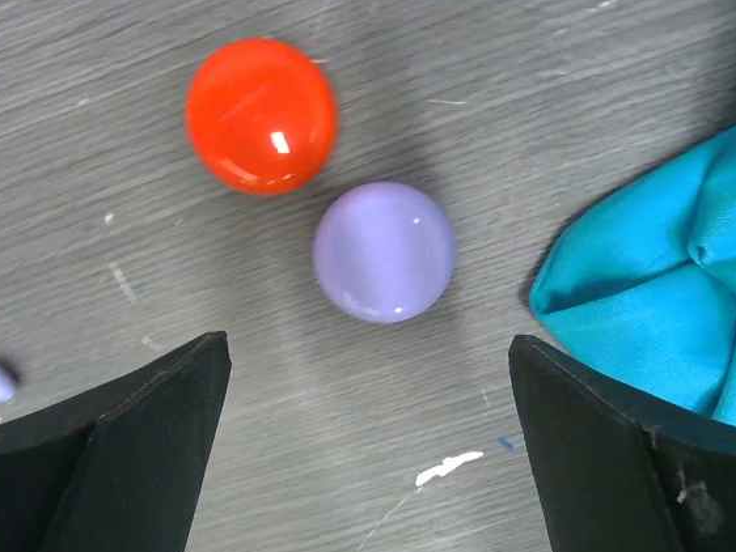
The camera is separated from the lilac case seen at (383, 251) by 17 cm.
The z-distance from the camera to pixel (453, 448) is 21 cm.
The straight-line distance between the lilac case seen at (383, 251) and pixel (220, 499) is 13 cm.
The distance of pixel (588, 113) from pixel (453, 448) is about 14 cm.
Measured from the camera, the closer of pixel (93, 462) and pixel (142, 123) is pixel (93, 462).
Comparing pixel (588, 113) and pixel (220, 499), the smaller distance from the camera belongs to pixel (588, 113).
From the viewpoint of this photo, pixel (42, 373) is 21 cm away.
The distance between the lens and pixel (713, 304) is 18 cm.
